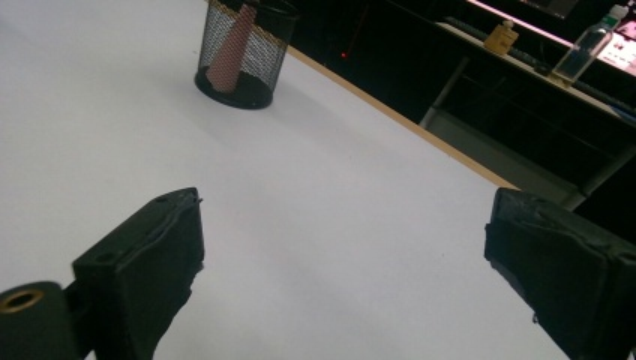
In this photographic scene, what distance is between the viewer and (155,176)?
21.5 cm

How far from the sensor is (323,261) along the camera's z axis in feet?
0.699

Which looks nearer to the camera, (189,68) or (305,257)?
(305,257)

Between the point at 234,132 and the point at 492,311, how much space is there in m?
0.249

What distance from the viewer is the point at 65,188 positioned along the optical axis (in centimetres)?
18.2

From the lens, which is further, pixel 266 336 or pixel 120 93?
pixel 120 93

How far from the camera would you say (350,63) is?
2.050 m

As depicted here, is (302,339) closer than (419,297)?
Yes

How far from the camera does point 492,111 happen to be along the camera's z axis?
5.303 feet

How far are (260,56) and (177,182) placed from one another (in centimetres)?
14.6

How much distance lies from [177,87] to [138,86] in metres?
0.035

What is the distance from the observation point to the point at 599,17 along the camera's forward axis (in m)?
1.246

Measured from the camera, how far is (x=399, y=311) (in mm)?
205

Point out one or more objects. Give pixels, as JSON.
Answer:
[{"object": "clear bottle", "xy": [587, 47]}]

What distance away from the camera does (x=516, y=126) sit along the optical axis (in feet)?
5.214

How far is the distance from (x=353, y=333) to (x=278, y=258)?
61 mm

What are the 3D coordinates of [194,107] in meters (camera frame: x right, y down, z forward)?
(-0.112, -0.066, 0.296)

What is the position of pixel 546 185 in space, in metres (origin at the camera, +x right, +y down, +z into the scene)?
(1.104, 0.025, 1.558)
